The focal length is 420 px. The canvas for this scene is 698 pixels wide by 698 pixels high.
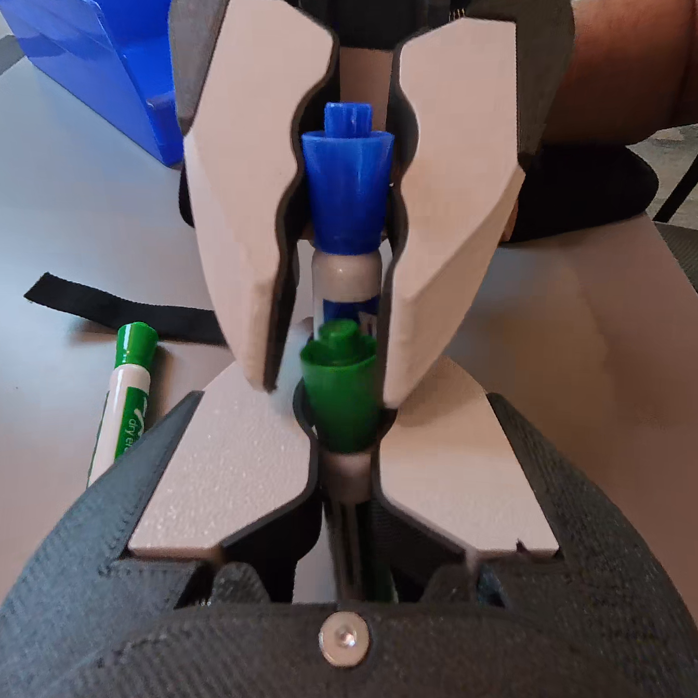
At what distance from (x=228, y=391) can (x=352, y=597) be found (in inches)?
2.53

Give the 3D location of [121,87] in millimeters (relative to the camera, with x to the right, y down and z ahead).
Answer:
(-154, -176, 283)

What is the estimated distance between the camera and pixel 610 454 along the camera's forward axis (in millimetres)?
194

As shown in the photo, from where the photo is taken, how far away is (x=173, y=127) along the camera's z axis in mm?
295

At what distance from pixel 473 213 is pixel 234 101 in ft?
0.184

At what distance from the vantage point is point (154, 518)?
67 millimetres

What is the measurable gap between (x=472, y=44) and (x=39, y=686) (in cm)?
13.6

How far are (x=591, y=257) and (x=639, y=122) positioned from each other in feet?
0.351

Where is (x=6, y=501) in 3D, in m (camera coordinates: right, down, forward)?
(-0.140, 0.062, 0.170)

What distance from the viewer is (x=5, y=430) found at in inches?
7.42

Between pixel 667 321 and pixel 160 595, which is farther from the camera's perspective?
pixel 667 321

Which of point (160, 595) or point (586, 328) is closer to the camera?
point (160, 595)

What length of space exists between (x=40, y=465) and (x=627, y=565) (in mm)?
211

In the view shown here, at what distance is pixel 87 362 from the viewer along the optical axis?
0.697 ft

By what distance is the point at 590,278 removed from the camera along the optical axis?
266 millimetres

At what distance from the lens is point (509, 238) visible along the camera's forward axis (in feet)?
0.912

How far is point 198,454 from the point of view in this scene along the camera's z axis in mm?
79

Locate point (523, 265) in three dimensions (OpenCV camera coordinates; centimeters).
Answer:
(11.2, -5.3, 27.1)

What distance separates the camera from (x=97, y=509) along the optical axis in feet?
0.224

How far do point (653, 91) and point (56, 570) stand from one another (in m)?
0.384
